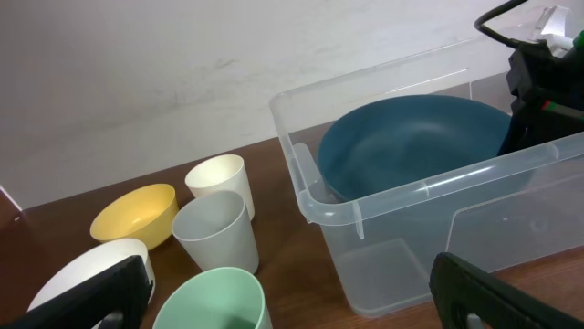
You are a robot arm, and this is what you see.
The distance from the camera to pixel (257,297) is 8.2 inches.
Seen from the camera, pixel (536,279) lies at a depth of 9.7 inches.
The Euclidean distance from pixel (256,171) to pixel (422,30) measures 16.4 inches.
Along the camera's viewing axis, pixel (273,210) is 16.4 inches out.
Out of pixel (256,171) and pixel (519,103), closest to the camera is pixel (519,103).
